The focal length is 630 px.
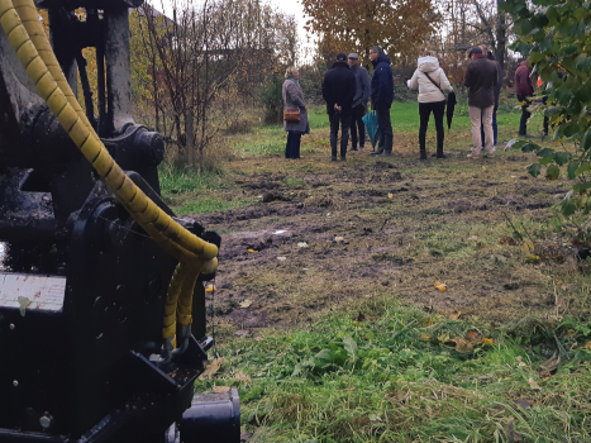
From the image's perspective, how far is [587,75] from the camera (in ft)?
11.6

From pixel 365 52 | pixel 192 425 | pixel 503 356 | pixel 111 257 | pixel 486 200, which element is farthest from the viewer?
pixel 365 52

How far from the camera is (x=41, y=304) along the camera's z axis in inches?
58.7

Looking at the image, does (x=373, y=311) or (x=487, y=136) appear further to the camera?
(x=487, y=136)

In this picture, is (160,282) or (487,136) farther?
(487,136)

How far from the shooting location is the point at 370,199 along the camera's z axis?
328 inches

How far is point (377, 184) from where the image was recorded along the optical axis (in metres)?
9.69

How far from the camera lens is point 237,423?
2.21 meters

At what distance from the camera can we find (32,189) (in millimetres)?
1743

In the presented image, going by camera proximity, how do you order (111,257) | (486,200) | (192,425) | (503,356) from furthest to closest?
(486,200)
(503,356)
(192,425)
(111,257)

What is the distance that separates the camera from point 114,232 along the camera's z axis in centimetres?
154

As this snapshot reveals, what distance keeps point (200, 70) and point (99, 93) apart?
9.49 metres

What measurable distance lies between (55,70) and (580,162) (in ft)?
11.5

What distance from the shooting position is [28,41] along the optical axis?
53.2 inches

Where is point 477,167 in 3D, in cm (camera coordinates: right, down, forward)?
(318, -94, 1107)

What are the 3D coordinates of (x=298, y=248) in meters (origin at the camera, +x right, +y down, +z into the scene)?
(0.02, 0.26, 5.93)

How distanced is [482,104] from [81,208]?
1151 centimetres

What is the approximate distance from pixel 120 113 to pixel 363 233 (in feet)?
13.1

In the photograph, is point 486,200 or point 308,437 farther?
point 486,200

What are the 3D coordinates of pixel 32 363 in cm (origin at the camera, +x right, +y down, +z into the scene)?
(-64, 35, 151)

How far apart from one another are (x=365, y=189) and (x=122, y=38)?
6.85 metres

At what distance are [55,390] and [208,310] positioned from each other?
108 inches

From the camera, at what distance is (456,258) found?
512 cm
